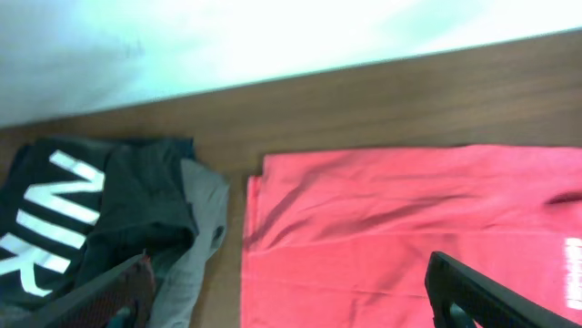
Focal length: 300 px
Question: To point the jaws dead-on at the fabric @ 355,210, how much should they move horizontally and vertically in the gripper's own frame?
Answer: The alignment correction needed for the fabric @ 355,210 in the gripper frame is 0.097 m right and 0.192 m down.

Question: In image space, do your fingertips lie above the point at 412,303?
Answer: Yes.

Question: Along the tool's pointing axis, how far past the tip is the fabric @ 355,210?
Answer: Along the tool axis, the fabric @ 355,210 sits beyond the tool tip by 0.307 m.

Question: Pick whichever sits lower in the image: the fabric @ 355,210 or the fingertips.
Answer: The fingertips are lower in the image.

